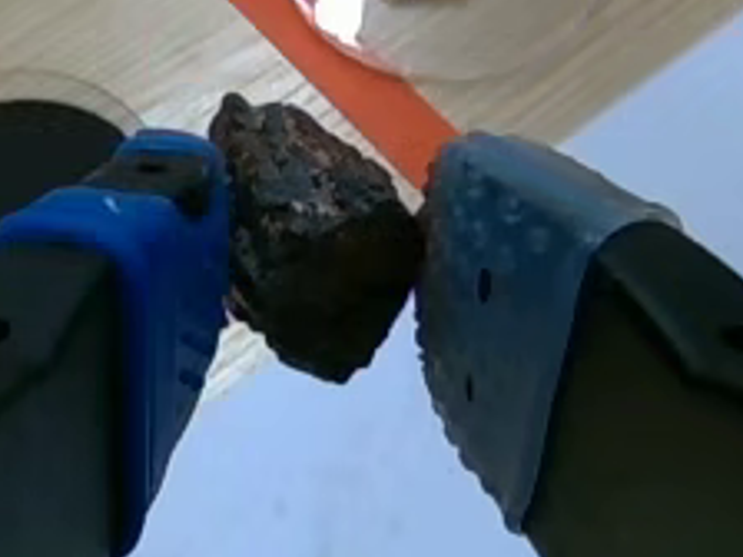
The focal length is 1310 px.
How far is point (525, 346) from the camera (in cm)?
12.7
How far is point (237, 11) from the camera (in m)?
0.361
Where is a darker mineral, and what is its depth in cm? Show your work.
Pixel: (323, 230)
Edges: (237, 316), (353, 150)
Size in the image = sqrt((353 - 237)^2 + (316 - 150)^2) = 203 px
Actual size ≈ 2.4 cm
Depth = focal length * actual size / size in the image = 1310 * 2.4 / 203 = 15.5 cm
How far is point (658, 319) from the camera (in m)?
0.105
